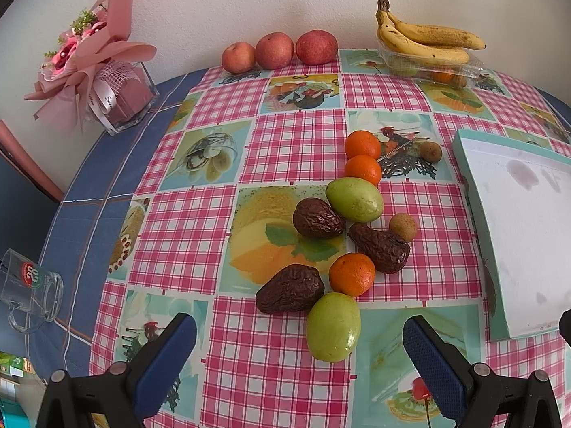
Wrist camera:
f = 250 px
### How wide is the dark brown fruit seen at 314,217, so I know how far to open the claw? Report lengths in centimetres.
4.1

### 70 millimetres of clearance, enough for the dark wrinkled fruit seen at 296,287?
Yes.

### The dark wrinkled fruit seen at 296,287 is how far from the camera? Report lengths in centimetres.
17.9

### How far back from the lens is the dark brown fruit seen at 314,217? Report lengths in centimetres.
20.4

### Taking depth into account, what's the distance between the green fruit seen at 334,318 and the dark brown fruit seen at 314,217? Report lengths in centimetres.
8.4

